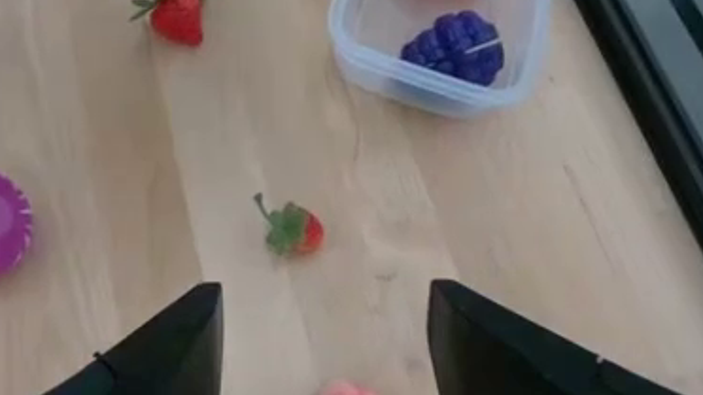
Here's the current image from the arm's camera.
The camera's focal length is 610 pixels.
1. Starting above the small strawberry at pixel (291,227), does the gripper need to move left in the image to reach the blue-purple fruit at pixel (452,44)?
no
2. Quick one: tapping the blue-purple fruit at pixel (452,44) to move it nearer the small strawberry at pixel (291,227). left or right side, as seen in the image?
right
3. With y growing downward, would a filter keeping objects whose y is greater than the y of the blue-purple fruit at pixel (452,44) keep the small strawberry at pixel (291,227)?
yes
4. In a top-to-bottom list of what's in the photo, would the small strawberry at pixel (291,227) be placed after the blue-purple fruit at pixel (452,44)?
yes
